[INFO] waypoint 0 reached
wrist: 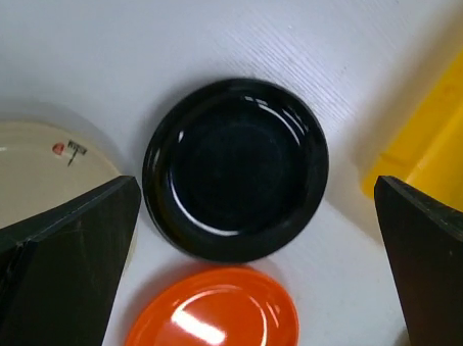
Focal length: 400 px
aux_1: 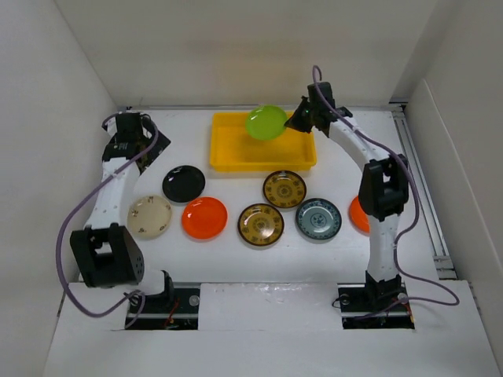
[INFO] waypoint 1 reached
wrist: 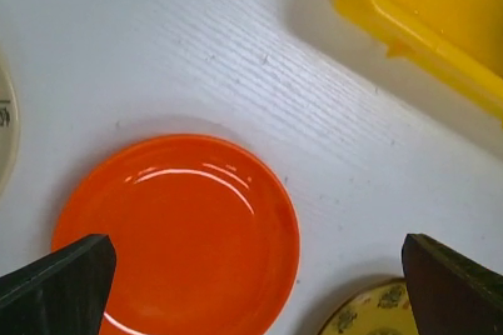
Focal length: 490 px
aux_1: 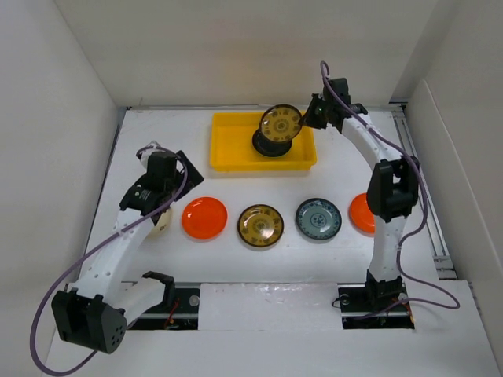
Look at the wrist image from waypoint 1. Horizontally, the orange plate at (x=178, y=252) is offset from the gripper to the left.
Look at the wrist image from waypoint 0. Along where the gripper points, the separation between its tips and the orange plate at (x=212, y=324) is 0.4 in.
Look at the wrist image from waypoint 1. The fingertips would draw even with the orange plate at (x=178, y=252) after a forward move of 3.2 in.
